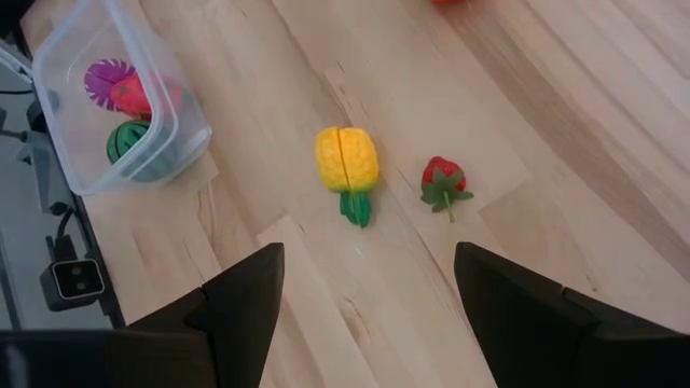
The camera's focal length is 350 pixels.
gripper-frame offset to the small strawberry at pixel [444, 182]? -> Go 61 mm to the right, 21 mm down and 138 mm forward.
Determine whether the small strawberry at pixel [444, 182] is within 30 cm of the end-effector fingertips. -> Yes.
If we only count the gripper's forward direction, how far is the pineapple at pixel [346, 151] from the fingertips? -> That'd be 160 mm.
